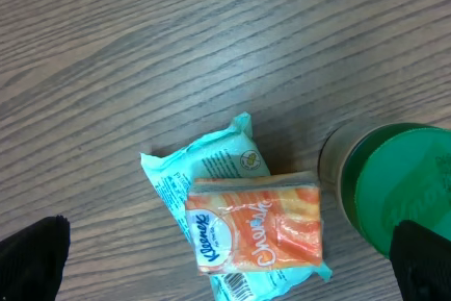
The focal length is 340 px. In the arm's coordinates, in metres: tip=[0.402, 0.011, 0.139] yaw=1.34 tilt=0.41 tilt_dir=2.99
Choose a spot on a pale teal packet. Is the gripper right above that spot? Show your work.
Pale teal packet: at (221, 155)
Going straight down, the gripper lands at: (239, 164)
Error right in the picture ≈ -0.011 m
Error up in the picture ≈ 0.006 m
Picture right, in the arm's axes = (cos(yaw), sin(yaw)) = (cos(1.34), sin(1.34)) = (0.229, 0.973)
Picture up, in the arm's axes = (-sin(yaw), cos(yaw)) = (-0.973, 0.229)
Move = error right * picture right + error up * picture up = -0.011 * (0.229, 0.973) + 0.006 * (-0.973, 0.229) = (-0.008, -0.009) m
Goal = tip + move = (0.402, 0.011) + (-0.008, -0.009) = (0.394, 0.002) m
Length of the move = sqrt((-0.008)^2 + (-0.009)^2) = 0.012 m
Lined up (within 0.02 m)? 0.012 < 0.02, so yes
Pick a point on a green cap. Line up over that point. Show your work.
Green cap: at (427, 181)
Going straight down, the gripper lands at: (239, 164)
Error right in the picture ≈ 0.087 m
Error up in the picture ≈ 0.003 m
Picture right, in the arm's axes = (cos(yaw), sin(yaw)) = (cos(1.34), sin(1.34)) = (0.229, 0.973)
Picture up, in the arm's axes = (-sin(yaw), cos(yaw)) = (-0.973, 0.229)
Move = error right * picture right + error up * picture up = 0.087 * (0.229, 0.973) + 0.003 * (-0.973, 0.229) = (0.017, 0.085) m
Goal = tip + move = (0.402, 0.011) + (0.017, 0.085) = (0.419, 0.096) m
Length of the move = sqrt(0.017^2 + 0.085^2) = 0.087 m
Lined up before moving (within 0.02 m)? 0.087 >= 0.02, so no
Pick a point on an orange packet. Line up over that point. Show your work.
Orange packet: at (251, 216)
Going straight down, the gripper lands at: (239, 164)
Error right in the picture ≈ 0.008 m
Error up in the picture ≈ -0.025 m
Picture right, in the arm's axes = (cos(yaw), sin(yaw)) = (cos(1.34), sin(1.34)) = (0.229, 0.973)
Picture up, in the arm's axes = (-sin(yaw), cos(yaw)) = (-0.973, 0.229)
Move = error right * picture right + error up * picture up = 0.008 * (0.229, 0.973) + (-0.025) * (-0.973, 0.229) = (0.026, 0.002) m
Goal = tip + move = (0.402, 0.011) + (0.026, 0.002) = (0.428, 0.013) m
Length of the move = sqrt(0.026^2 + 0.002^2) = 0.026 m
Lined up before moving (within 0.02 m)? 0.026 >= 0.02, so no
